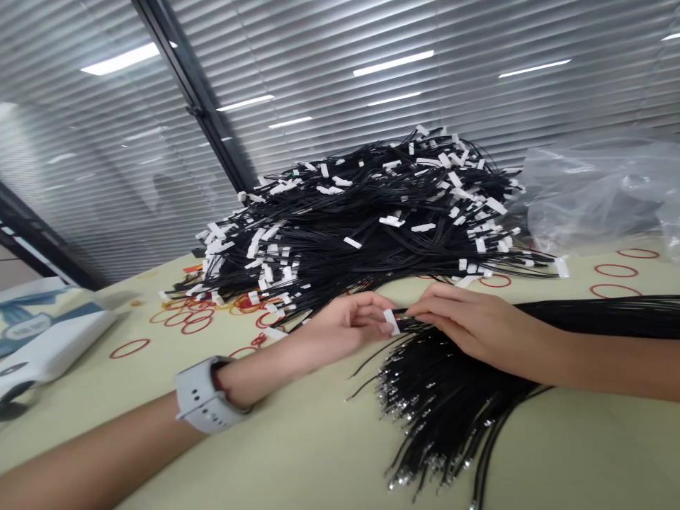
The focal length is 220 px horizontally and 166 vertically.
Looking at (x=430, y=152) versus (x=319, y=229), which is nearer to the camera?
(x=319, y=229)

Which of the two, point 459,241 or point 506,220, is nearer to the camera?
point 459,241

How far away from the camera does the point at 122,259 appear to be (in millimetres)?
1057

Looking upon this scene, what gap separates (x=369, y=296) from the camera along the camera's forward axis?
22.6cm

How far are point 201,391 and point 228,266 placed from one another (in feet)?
0.99

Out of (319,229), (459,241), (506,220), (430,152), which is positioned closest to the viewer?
(459,241)

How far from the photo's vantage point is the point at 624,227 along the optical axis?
28.0cm

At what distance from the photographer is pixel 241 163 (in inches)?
24.28

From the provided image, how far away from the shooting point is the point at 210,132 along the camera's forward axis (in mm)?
566

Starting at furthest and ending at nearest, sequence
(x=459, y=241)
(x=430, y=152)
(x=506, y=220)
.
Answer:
(x=430, y=152), (x=506, y=220), (x=459, y=241)

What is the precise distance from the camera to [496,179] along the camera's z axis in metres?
0.31

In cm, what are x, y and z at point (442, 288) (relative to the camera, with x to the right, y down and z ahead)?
(9.2, 4.0, 19.1)

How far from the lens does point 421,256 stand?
0.972 ft

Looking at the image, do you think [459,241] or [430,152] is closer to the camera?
[459,241]

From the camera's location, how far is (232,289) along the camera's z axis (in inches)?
15.74

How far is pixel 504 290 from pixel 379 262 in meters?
0.16

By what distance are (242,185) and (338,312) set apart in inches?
23.50

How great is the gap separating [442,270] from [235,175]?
0.61 m

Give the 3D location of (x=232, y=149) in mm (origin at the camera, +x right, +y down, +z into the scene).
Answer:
(-273, -358, 595)

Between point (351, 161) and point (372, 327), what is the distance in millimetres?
395

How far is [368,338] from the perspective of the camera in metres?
0.19

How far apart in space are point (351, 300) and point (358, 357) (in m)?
0.07

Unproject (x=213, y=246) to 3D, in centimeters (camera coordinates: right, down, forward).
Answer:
(-23.0, -2.2, 43.3)
